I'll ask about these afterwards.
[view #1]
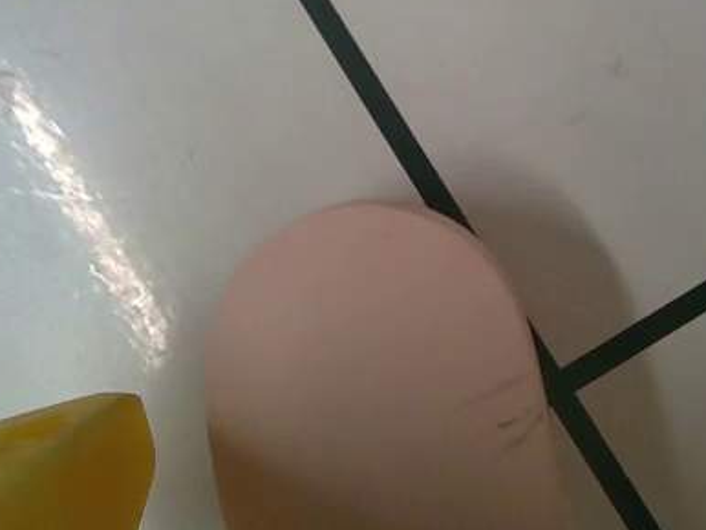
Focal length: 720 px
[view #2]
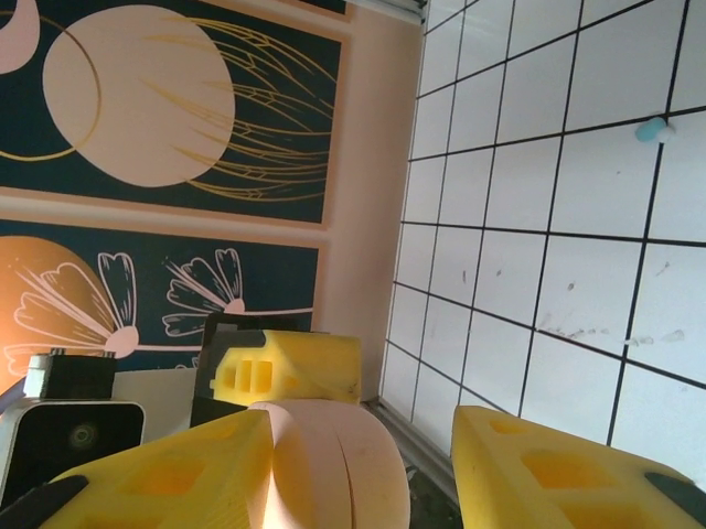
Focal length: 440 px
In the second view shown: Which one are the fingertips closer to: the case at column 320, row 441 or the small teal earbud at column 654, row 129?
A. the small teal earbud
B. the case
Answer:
B
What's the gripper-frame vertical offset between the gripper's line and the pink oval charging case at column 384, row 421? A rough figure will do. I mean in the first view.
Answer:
up by 6 mm
